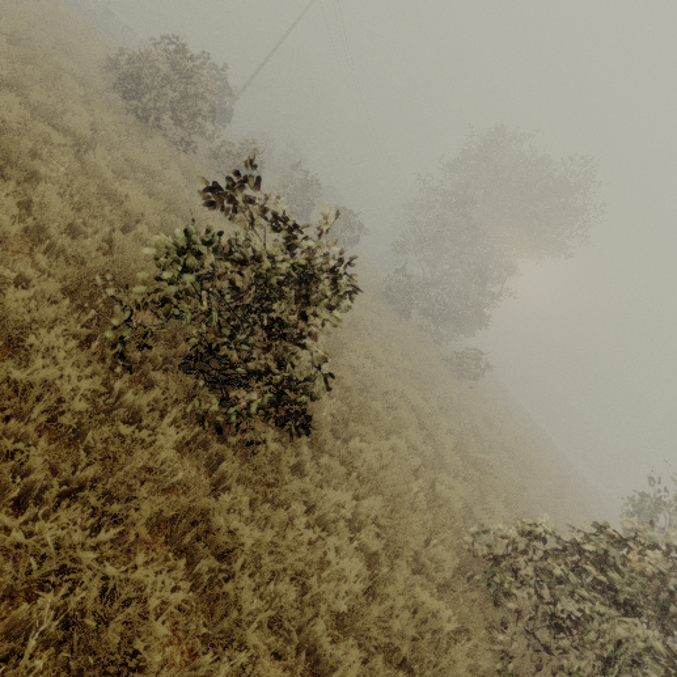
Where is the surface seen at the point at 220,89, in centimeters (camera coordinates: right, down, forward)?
(-570, -1205, 2019)

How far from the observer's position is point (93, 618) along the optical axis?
2.70m

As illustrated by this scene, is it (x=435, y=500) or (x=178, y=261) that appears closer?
(x=178, y=261)

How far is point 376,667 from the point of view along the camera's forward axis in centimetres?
396

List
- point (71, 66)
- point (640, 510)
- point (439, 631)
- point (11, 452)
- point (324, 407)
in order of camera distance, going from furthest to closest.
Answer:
point (71, 66) > point (640, 510) > point (324, 407) > point (439, 631) > point (11, 452)

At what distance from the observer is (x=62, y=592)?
2.76 m

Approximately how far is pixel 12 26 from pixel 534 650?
58.8ft

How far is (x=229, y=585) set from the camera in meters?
3.35

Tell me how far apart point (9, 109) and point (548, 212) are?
2643cm

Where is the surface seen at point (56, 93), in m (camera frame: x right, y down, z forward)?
(-6.64, -5.78, 9.86)

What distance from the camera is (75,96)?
1084cm

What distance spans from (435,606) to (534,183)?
82.8 ft

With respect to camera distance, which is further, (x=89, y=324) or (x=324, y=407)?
(x=324, y=407)

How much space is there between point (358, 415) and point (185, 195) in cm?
753

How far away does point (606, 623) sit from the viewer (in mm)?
4861

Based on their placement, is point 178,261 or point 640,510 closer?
point 178,261

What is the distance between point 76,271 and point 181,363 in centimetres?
167

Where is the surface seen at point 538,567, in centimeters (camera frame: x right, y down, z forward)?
(306, 349, 642)

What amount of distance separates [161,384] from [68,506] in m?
1.66

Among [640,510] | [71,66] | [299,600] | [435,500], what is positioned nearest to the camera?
[299,600]

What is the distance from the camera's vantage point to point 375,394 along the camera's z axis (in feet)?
34.6
